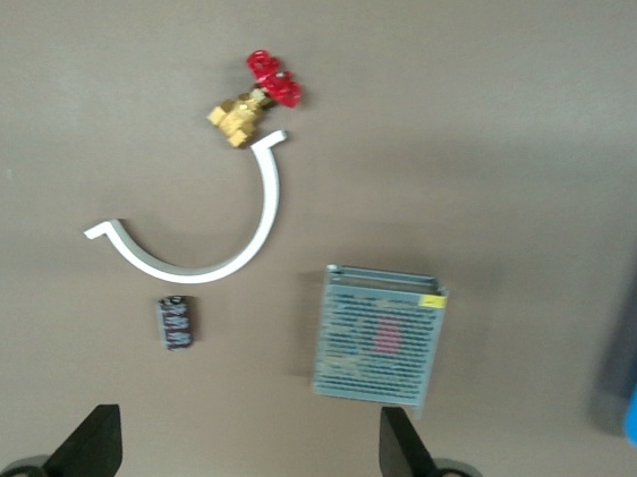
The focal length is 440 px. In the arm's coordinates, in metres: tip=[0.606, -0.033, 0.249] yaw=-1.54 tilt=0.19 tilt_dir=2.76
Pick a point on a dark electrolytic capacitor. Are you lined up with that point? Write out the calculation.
Dark electrolytic capacitor: pixel (175, 321)
Spot straight below the gripper: (287, 260)
Error right in the picture ≈ -0.105 m
Error up in the picture ≈ -0.054 m
Picture right, in the arm's axes = (cos(yaw), sin(yaw)) = (cos(-1.54), sin(-1.54)) = (0.031, -1.000)
Picture up, in the arm's axes = (-sin(yaw), cos(yaw)) = (1.000, 0.031)
Move = error right · picture right + error up · picture up = -0.105 · (0.031, -1.000) + (-0.054) · (1.000, 0.031) = (-0.057, 0.103) m
Target = tip + move = (0.606, -0.033) + (-0.057, 0.103) = (0.549, 0.070) m
Distance to move = √((-0.057)² + 0.103²) = 0.118 m
Lined up (within 0.02 m)? 0.118 ≥ 0.02, so no
